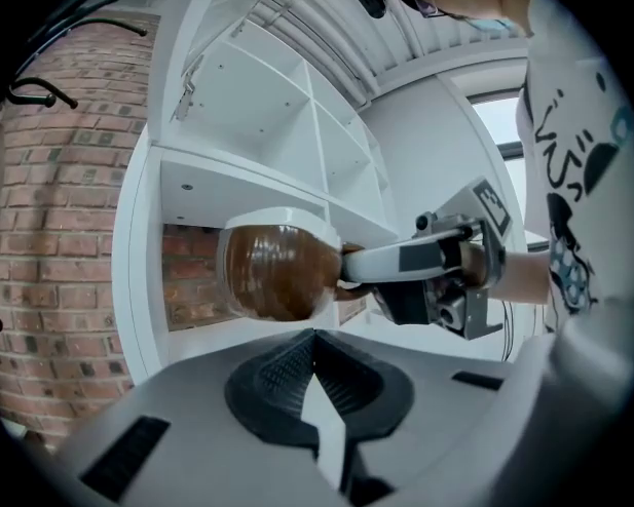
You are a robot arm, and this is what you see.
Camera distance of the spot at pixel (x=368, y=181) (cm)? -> 64.2 cm
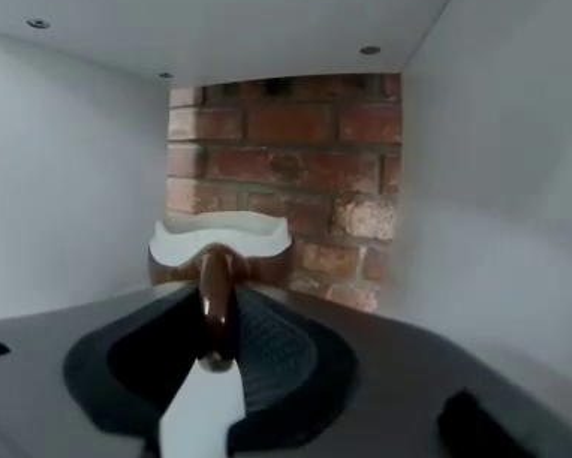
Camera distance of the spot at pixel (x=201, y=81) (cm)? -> 19.2 cm
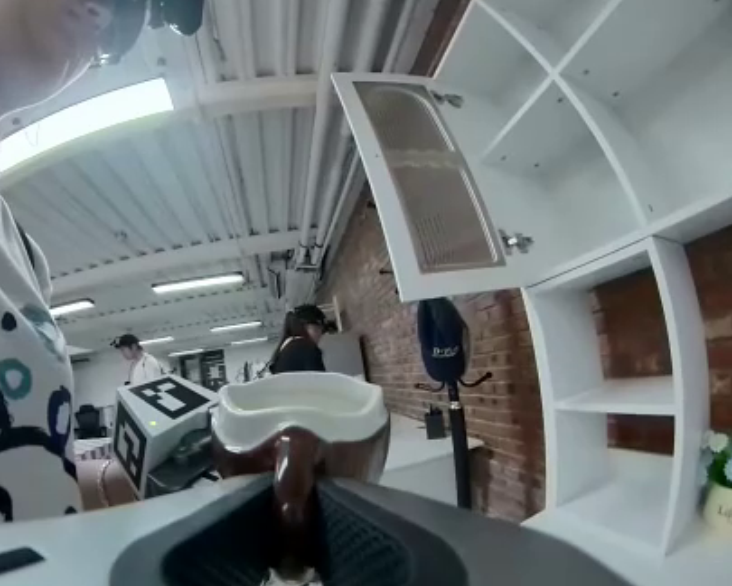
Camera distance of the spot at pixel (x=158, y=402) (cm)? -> 15.8 cm
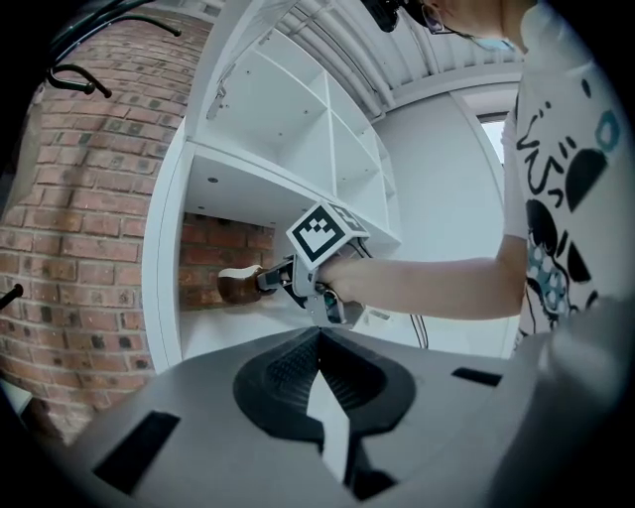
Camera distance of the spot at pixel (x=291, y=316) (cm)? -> 32.7 cm
